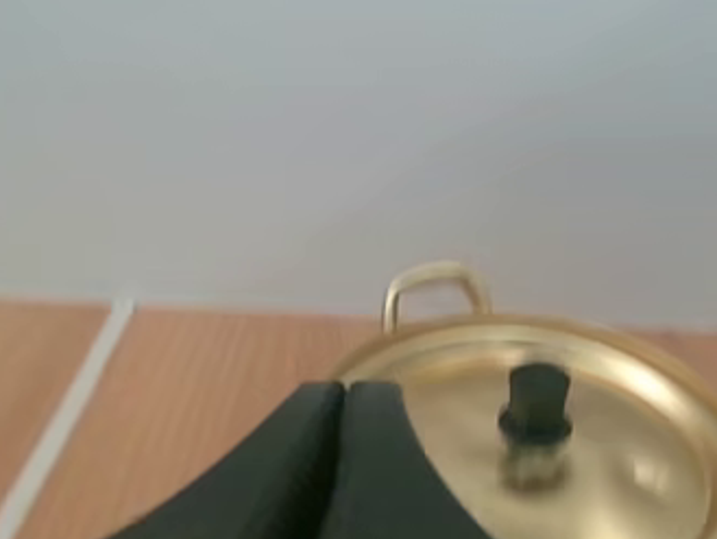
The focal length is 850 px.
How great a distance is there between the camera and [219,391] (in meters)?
0.470

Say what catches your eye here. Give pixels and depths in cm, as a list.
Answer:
- pot [589, 468]: 30.5 cm

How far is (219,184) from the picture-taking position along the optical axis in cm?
50.2

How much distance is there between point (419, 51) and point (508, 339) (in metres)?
0.170

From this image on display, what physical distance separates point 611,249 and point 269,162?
0.212 metres

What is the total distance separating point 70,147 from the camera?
0.497 m

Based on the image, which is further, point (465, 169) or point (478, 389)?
point (465, 169)

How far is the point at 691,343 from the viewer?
51.7 cm

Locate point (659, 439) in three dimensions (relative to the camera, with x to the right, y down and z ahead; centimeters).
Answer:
(11.8, 6.7, 32.7)

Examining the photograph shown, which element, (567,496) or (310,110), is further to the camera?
(310,110)

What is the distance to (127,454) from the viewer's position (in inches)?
16.72

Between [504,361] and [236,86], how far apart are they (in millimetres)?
217

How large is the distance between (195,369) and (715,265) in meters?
0.318

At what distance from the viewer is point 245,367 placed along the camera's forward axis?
0.490 metres

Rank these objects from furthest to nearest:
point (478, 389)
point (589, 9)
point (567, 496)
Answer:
1. point (589, 9)
2. point (478, 389)
3. point (567, 496)

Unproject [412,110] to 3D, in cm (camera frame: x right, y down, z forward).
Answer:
(3.1, -9.0, 47.2)

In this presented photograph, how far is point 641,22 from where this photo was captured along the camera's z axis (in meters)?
0.439

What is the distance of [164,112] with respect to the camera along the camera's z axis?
48.3cm
